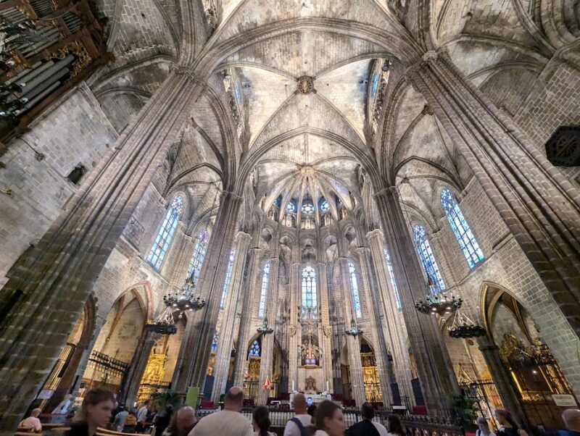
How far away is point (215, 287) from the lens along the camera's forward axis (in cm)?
1170

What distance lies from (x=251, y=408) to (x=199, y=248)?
10656 mm

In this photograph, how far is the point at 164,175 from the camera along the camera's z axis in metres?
15.8

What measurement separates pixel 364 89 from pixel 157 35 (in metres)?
11.5

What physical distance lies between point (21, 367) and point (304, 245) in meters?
22.0

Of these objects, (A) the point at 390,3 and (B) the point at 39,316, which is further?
(A) the point at 390,3

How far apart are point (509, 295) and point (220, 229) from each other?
553 inches

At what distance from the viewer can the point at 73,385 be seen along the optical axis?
419 inches

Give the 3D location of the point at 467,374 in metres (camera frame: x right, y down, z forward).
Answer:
(10.40, 9.13, 15.41)

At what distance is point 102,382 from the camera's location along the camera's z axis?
1307 centimetres

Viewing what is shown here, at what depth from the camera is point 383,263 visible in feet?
54.9

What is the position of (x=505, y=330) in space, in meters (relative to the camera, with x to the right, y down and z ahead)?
(10.42, 5.45, 12.74)

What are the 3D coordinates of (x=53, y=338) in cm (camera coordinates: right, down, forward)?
(-408, 208, 455)

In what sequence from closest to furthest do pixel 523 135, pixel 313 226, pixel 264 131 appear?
1. pixel 523 135
2. pixel 264 131
3. pixel 313 226

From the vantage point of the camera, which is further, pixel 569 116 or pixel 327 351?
pixel 327 351

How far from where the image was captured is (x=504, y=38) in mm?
10742

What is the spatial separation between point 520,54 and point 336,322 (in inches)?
762

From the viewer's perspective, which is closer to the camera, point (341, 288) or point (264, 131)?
point (264, 131)

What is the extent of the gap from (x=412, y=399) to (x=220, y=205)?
13.9 metres

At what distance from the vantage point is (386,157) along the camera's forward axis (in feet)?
49.9

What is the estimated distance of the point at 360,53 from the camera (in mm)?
13734

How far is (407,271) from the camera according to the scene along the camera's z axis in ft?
37.6

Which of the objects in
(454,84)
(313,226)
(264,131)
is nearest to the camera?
(454,84)
